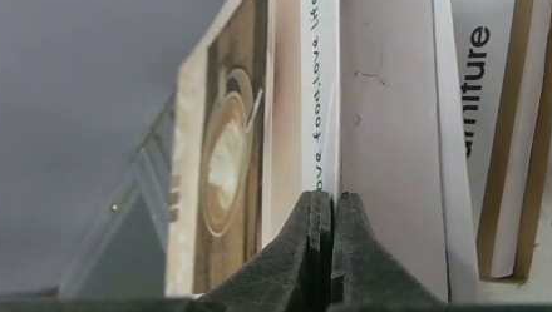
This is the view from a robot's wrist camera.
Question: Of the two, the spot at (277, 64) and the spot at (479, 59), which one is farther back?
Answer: the spot at (479, 59)

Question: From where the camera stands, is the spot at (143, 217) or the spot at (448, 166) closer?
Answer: the spot at (448, 166)

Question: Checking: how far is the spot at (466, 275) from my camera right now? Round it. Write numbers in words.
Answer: six inches

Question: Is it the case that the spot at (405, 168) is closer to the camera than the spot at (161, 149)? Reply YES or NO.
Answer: YES

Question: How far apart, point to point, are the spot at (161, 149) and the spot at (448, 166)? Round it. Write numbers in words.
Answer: sixteen inches

